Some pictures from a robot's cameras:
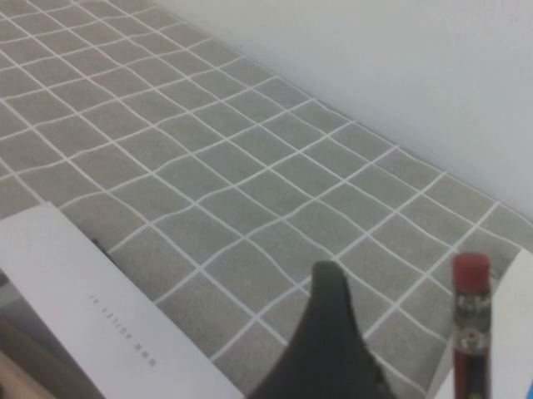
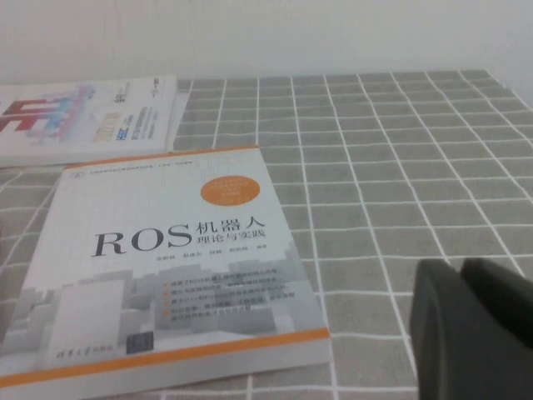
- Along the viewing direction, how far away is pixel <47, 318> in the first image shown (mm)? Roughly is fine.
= 235
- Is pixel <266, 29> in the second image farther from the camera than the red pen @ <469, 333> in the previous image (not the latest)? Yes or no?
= yes
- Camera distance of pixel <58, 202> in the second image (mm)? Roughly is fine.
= 415
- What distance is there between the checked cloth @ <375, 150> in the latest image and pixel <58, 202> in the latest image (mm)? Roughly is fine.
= 313
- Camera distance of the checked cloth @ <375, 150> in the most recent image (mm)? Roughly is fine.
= 529
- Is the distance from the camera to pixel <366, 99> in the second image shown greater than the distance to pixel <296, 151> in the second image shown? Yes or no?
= yes
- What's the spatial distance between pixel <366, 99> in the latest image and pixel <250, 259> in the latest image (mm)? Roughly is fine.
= 382
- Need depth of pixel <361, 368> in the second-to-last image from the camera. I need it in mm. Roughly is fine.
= 71
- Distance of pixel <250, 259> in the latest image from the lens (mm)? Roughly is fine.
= 343
